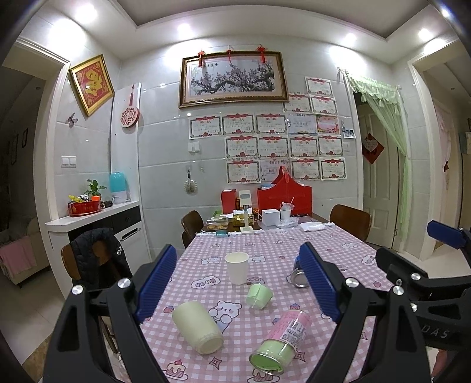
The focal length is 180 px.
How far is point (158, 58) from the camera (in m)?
1.36
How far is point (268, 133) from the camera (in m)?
1.45
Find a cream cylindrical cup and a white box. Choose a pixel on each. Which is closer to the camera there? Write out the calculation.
Cream cylindrical cup: at (197, 327), depth ≈ 26.4 cm
White box: at (270, 217), depth ≈ 110.7 cm
Compare the depths: 26.4 < 110.7
Closer to the camera: cream cylindrical cup
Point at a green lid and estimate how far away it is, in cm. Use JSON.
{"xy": [280, 339], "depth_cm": 22.7}
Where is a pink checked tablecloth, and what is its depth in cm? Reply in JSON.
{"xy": [265, 244], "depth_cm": 81.8}
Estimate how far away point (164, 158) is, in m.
1.49
